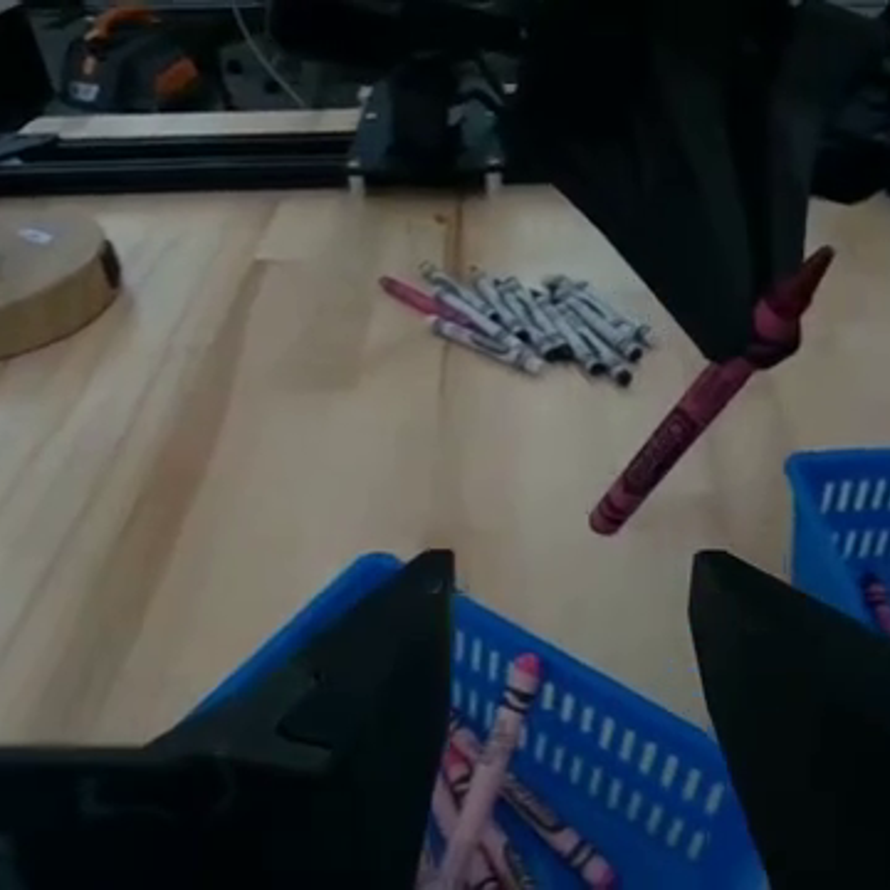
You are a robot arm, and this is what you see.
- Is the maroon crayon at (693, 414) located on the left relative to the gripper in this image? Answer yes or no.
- no
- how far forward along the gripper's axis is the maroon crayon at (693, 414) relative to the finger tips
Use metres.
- 0.067 m
